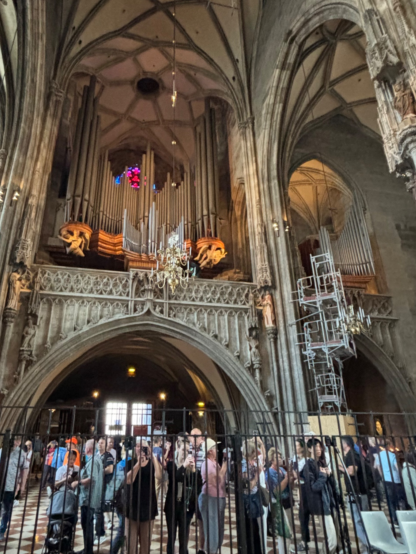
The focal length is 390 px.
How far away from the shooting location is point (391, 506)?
6345 millimetres

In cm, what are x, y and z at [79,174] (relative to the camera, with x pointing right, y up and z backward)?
(-449, 353, -1317)

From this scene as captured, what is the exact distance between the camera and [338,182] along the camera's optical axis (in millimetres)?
16937

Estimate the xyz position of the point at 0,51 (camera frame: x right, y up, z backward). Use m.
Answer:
(-6.42, 6.94, -11.59)

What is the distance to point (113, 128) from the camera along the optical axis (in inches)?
717

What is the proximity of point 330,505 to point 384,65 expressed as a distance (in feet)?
23.8

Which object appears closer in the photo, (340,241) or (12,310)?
(12,310)

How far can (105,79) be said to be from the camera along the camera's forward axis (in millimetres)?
16629

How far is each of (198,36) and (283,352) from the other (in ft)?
41.2

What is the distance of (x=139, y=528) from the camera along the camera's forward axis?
382cm

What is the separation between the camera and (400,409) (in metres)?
13.2

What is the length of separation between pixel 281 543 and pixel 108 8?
16.8m

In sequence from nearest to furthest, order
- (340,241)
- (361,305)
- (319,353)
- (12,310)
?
(12,310)
(319,353)
(361,305)
(340,241)

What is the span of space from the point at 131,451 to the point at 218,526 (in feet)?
3.90

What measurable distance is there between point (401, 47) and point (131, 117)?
13.4 m

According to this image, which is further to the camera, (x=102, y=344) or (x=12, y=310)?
(x=102, y=344)

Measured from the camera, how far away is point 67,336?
9.84 metres

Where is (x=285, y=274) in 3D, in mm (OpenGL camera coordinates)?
(2250, 71, -11835)

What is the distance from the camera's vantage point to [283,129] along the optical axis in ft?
45.8

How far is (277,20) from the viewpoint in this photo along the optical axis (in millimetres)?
13612

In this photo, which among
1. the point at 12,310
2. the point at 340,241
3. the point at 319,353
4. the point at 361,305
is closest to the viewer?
the point at 12,310

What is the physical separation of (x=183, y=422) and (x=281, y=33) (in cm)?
1356

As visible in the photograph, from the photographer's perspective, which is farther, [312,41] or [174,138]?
[174,138]
